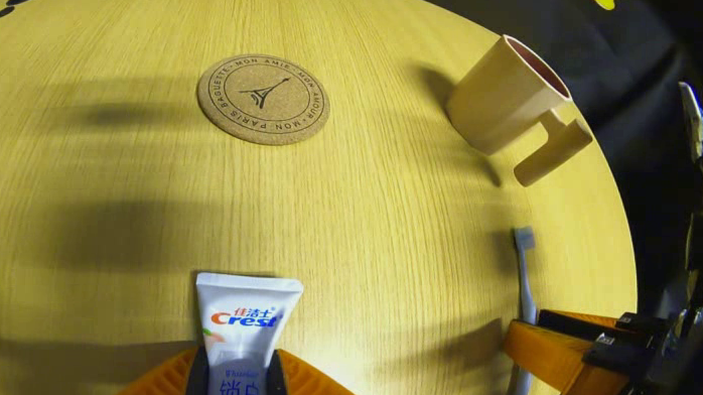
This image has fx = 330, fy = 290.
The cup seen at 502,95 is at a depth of 0.222 m.
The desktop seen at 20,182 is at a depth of 0.109 m.
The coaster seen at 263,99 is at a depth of 0.202 m.
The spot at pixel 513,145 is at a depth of 0.321 m.
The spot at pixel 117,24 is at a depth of 0.192 m.
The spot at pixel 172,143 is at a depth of 0.163 m.
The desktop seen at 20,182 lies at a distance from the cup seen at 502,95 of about 0.333 m.
